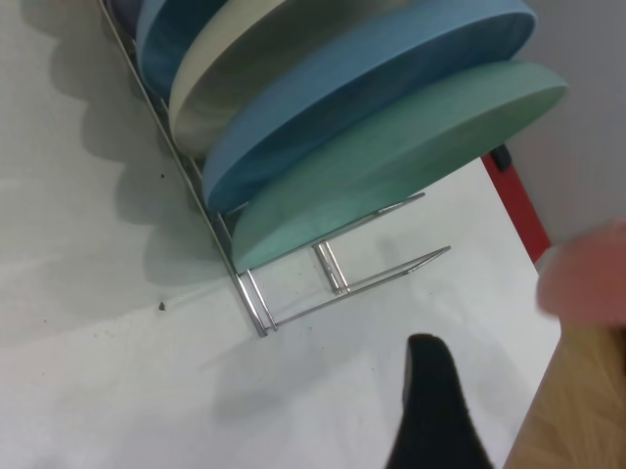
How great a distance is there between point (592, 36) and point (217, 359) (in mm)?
1416

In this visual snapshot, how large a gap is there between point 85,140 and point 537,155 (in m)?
1.541

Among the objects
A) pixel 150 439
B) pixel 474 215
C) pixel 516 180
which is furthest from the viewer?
pixel 516 180

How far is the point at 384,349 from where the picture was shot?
0.411m

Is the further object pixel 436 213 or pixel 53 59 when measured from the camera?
pixel 436 213

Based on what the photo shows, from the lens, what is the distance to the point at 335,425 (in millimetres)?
356

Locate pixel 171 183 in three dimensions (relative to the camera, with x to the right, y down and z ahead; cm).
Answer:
(-7.8, -3.1, 31.8)

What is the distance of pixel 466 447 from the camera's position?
0.085 meters

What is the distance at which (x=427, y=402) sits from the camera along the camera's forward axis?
0.097 meters

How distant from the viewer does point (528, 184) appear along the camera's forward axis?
66.62 inches

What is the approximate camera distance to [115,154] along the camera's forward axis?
0.298 meters

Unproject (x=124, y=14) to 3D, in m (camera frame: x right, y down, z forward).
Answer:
(-0.097, -0.114, 0.302)

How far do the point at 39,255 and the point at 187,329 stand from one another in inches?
3.05

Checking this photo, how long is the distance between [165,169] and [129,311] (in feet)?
0.268

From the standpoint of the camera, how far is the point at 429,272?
1.590ft

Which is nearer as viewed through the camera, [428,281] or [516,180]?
[428,281]

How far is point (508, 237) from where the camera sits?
2.013 ft

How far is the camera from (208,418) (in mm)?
292

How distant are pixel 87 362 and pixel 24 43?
0.150 m

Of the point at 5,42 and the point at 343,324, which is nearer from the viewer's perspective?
the point at 5,42

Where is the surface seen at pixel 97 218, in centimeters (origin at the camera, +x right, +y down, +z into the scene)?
(-10.3, -1.1, 28.0)

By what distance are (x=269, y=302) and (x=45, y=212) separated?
131 mm

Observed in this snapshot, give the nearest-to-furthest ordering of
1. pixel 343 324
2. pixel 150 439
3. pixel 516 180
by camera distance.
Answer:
pixel 150 439, pixel 343 324, pixel 516 180
